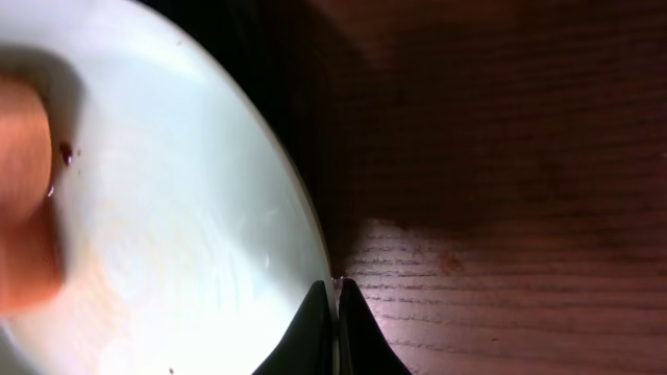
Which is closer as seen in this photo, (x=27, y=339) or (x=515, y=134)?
(x=515, y=134)

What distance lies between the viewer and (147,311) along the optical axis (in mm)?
124

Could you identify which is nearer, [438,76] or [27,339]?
[438,76]

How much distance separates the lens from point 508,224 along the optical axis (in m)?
0.115

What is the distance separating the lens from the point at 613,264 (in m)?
0.113

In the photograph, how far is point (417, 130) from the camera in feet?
0.368

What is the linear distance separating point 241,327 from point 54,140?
0.316ft

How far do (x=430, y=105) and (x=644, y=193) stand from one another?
0.072 meters

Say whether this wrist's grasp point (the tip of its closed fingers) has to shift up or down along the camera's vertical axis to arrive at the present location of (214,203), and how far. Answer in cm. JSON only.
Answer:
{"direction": "up", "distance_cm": 2.9}

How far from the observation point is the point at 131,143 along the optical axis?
0.369 ft

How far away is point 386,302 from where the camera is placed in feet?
0.430

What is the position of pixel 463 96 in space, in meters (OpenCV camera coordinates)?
(0.042, -0.029, 0.107)

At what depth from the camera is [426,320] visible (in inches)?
5.12

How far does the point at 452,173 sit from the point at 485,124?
0.061ft

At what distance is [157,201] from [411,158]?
0.087m

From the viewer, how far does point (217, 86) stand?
10.0 cm

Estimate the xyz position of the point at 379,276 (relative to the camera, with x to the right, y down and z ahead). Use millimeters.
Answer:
(19, 34, 128)

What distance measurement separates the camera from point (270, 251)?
106 mm

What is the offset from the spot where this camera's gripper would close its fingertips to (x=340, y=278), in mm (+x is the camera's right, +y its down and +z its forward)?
(4, 1, 36)

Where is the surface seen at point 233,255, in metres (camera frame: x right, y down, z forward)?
(-0.032, 0.023, 0.110)

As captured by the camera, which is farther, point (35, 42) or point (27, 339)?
point (27, 339)

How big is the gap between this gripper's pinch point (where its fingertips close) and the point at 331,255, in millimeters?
36

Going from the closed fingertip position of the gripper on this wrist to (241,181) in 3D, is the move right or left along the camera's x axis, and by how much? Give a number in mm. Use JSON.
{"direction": "left", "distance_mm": 27}

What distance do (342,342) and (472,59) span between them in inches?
3.53

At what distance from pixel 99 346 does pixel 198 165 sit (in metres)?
0.091
